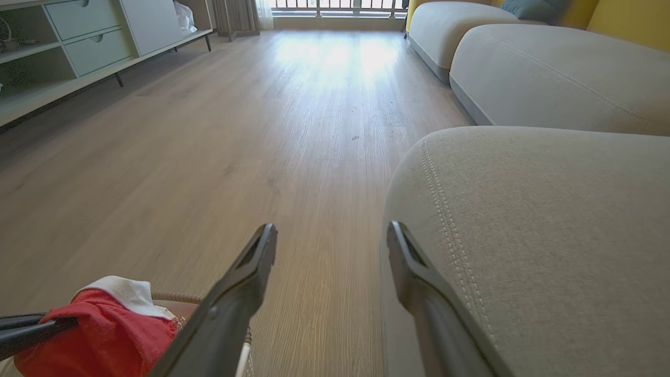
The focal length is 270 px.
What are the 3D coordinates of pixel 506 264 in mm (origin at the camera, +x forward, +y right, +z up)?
(215, 133, -59)

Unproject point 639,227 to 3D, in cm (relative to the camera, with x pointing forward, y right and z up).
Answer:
(21.6, 24.3, -3.1)

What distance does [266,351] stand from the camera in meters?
0.485

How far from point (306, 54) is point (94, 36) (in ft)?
4.262

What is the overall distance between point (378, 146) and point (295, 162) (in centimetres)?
32.0

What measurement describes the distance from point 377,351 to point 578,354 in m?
0.387

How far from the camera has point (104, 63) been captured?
125.8 cm

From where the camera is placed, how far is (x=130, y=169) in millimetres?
916

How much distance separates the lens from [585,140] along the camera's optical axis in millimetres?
340

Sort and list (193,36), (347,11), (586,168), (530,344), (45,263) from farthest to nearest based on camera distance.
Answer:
(347,11) → (193,36) → (45,263) → (586,168) → (530,344)

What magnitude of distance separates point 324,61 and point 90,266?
1.771 meters

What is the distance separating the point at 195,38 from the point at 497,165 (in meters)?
2.438

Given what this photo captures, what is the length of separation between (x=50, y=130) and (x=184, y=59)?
112.2 centimetres

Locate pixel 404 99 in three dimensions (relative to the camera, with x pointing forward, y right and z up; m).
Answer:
(1.383, 0.349, 0.444)

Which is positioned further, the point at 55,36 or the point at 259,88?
the point at 259,88

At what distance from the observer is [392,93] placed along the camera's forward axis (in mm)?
1447

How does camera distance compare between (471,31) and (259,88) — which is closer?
(471,31)

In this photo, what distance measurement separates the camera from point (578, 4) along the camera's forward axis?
1.173 metres

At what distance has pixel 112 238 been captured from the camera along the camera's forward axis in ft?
2.242

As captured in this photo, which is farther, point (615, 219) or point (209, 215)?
point (209, 215)

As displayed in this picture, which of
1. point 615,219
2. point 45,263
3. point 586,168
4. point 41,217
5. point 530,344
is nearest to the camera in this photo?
point 530,344

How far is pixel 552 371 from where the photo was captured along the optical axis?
0.157 m

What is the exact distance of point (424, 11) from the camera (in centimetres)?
184.6
